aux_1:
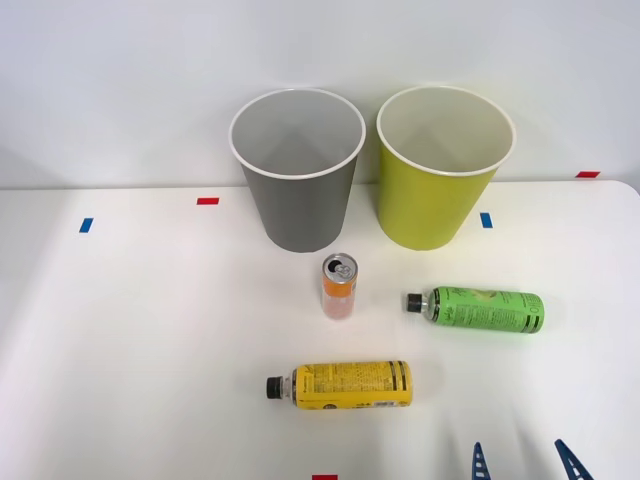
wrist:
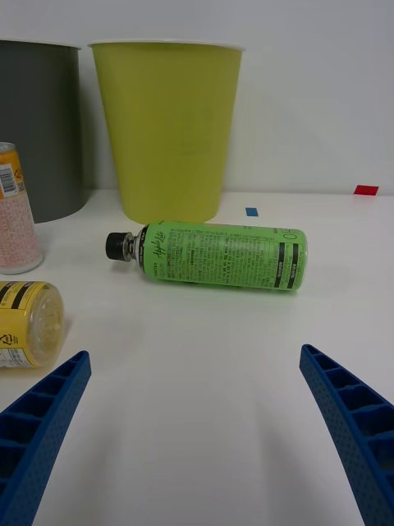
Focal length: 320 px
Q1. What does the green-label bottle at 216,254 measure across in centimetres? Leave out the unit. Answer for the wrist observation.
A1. 6.2

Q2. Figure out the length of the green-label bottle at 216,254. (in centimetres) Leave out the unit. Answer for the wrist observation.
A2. 20.6

